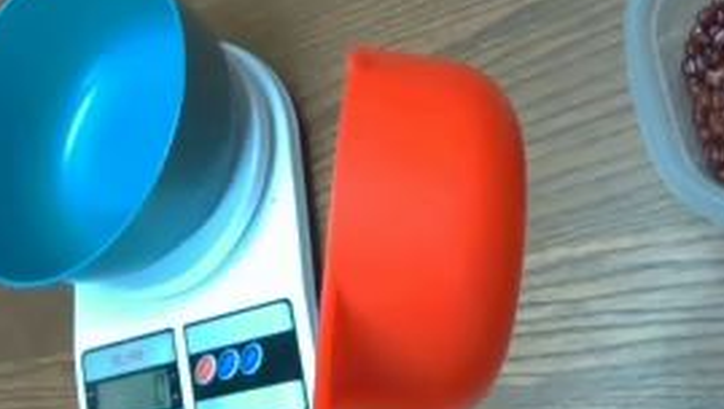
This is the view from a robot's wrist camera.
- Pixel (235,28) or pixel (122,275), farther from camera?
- pixel (235,28)
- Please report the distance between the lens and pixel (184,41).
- 37.1 cm
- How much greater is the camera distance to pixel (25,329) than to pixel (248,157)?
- 11.2 cm
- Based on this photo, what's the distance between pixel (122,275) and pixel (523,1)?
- 23.1 cm
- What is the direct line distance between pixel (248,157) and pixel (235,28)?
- 11.6 cm
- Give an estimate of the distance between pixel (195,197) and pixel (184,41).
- 7.1 cm
